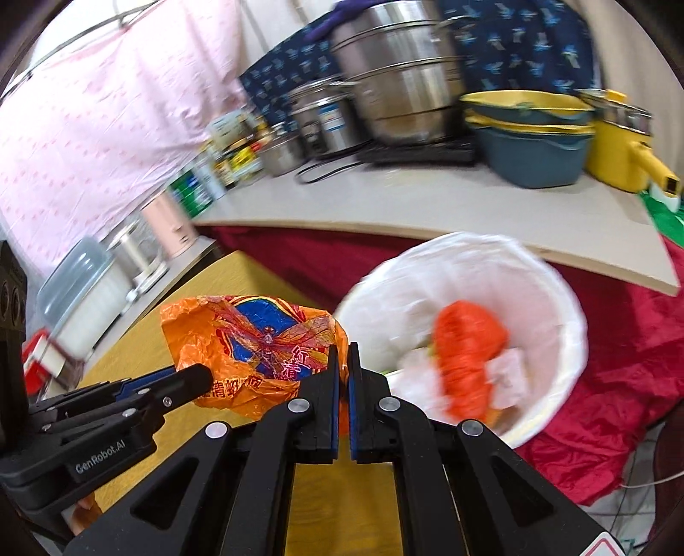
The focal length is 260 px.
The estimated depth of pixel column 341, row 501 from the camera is 163mm.
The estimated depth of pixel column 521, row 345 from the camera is 281mm.
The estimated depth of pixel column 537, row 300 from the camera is 232mm.
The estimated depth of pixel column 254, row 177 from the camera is 926mm.
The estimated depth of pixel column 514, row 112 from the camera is 238mm.
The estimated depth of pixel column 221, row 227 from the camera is 818mm.
